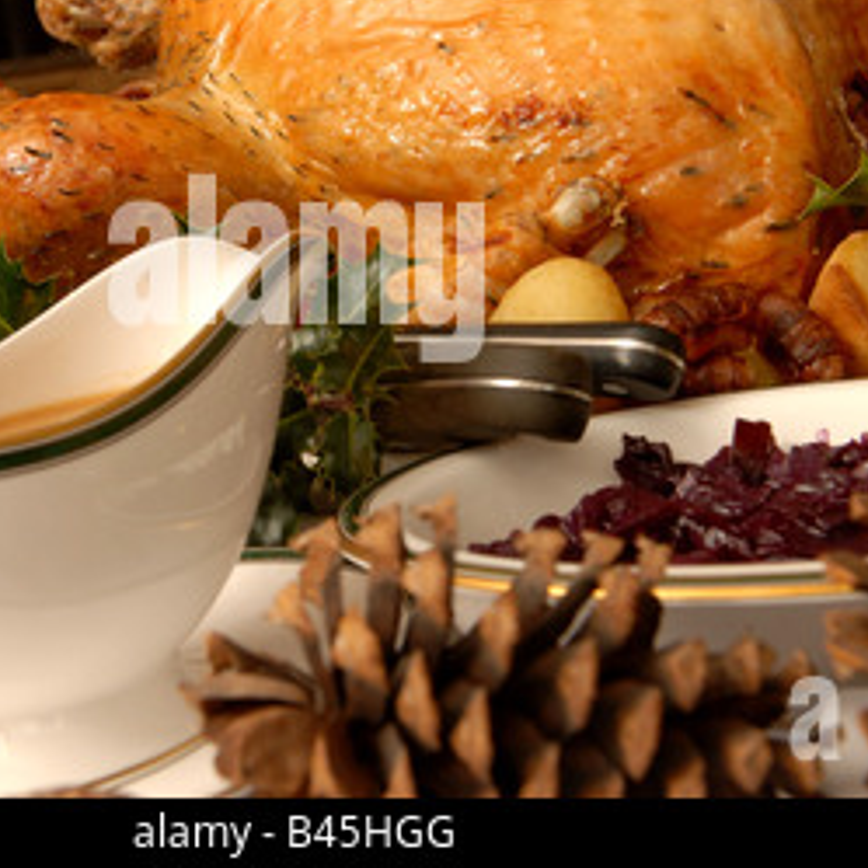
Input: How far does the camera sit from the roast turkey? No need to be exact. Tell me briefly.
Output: From the viewpoint of this photo, the roast turkey is 33 in away.
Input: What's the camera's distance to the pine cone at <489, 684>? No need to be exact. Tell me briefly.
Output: The camera is separated from the pine cone at <489, 684> by 19 in.
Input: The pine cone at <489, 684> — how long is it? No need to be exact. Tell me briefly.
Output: The length of the pine cone at <489, 684> is about 4 in.
